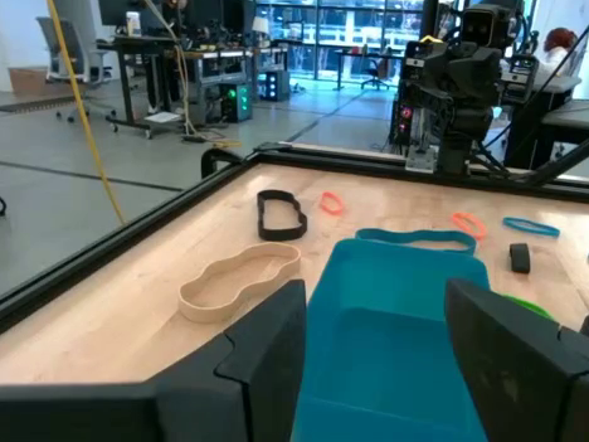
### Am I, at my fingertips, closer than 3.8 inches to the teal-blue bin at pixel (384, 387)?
no

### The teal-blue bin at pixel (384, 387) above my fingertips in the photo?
no

